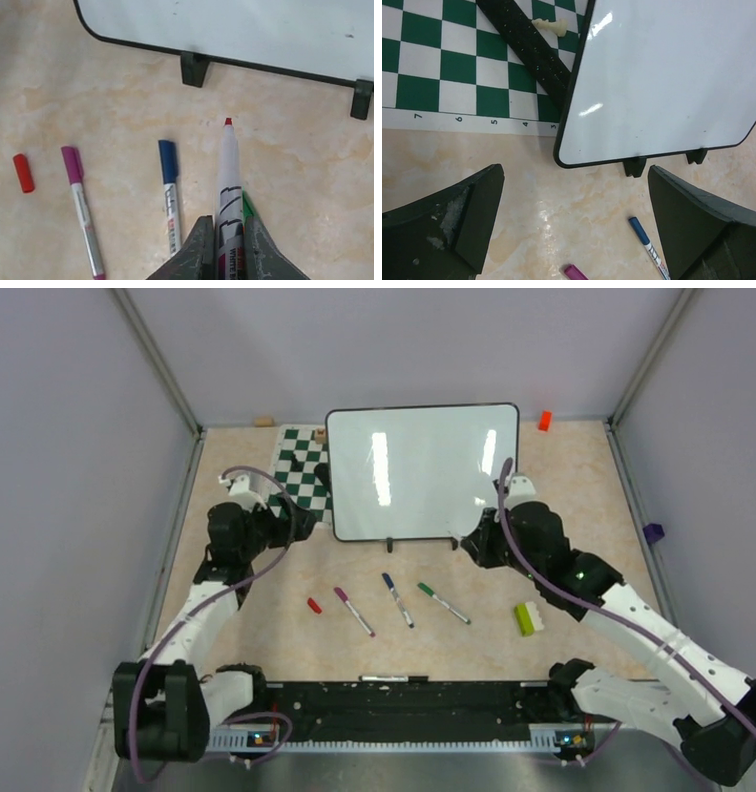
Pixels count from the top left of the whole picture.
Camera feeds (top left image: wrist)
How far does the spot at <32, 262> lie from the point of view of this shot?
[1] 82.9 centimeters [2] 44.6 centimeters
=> 2
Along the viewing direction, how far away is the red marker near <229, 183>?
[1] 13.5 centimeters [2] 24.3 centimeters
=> 1
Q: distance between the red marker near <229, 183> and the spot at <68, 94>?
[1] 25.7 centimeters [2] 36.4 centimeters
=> 2
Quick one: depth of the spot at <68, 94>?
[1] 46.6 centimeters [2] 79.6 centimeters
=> 1
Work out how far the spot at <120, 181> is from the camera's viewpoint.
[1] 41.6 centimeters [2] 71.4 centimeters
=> 1
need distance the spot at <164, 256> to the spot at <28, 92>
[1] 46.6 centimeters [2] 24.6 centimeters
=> 2
